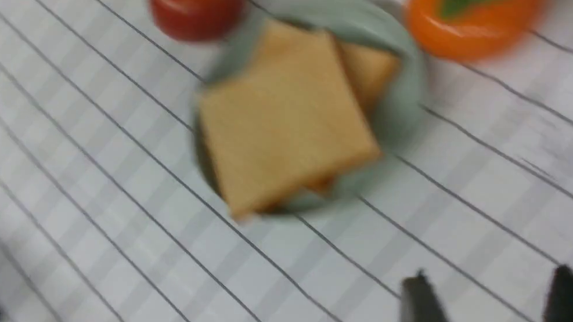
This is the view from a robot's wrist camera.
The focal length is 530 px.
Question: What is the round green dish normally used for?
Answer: Holding or serving food

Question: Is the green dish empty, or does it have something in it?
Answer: The green dish has flat, light brown slices that look like bread in it.

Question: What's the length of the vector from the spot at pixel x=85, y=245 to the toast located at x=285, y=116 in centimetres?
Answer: As the crow flies, the spot at pixel x=85, y=245 to the toast located at x=285, y=116 is 23.4 cm.

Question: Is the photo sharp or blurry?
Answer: Blurry

